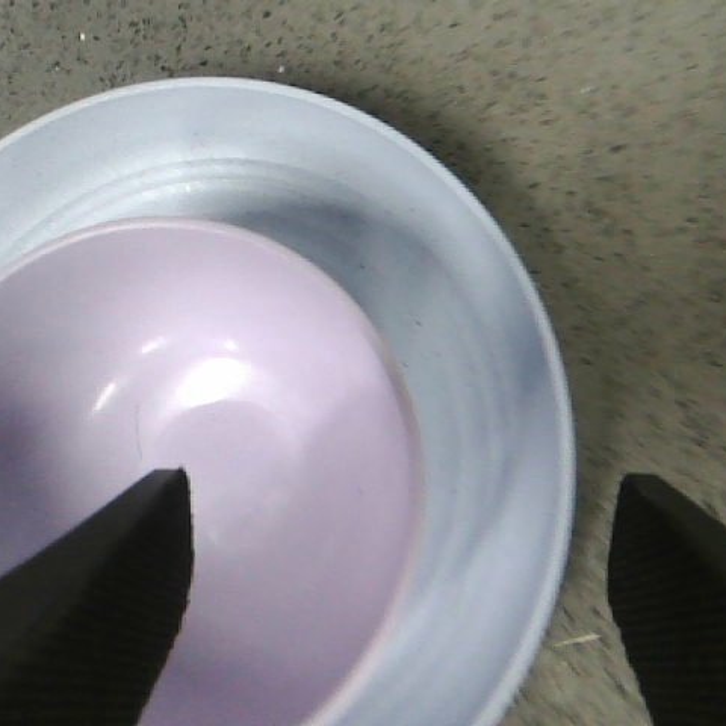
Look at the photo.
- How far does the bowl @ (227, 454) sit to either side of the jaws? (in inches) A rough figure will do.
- Estimate: 2 in left.
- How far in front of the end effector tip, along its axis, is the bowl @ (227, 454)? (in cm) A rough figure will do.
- About 9 cm, forward only.
